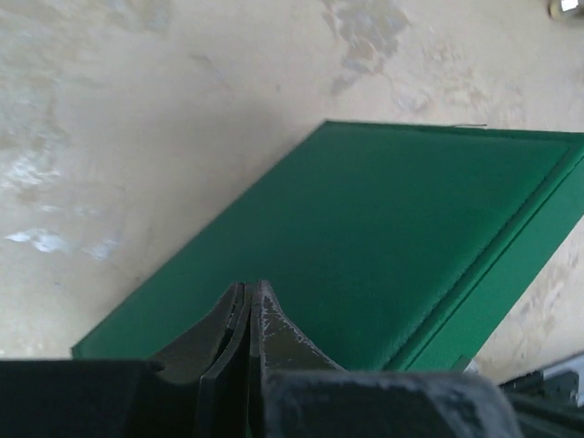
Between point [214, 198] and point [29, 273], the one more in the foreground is point [29, 273].
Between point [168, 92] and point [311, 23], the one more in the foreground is point [168, 92].
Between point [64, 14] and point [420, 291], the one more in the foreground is point [420, 291].
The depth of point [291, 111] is 348 mm.
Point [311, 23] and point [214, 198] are 174 mm apart.
